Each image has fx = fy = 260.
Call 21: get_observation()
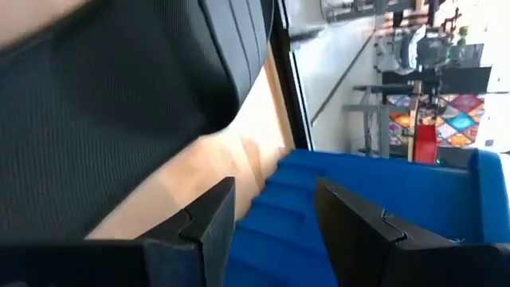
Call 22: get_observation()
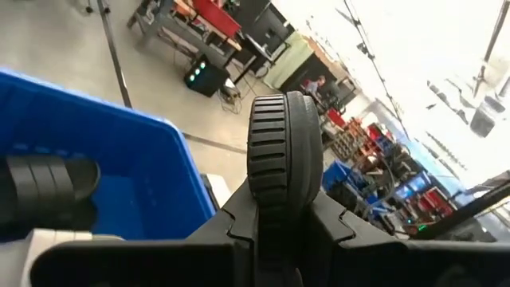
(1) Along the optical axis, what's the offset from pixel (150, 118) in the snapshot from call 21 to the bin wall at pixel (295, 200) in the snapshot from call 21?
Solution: 11.6 cm
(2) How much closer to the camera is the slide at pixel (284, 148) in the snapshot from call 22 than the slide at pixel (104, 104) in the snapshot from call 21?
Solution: 3.8 cm
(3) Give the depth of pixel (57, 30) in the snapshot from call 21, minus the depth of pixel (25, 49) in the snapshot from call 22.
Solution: -185.1 cm
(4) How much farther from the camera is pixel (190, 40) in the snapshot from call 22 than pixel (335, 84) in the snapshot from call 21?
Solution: 55.3 cm
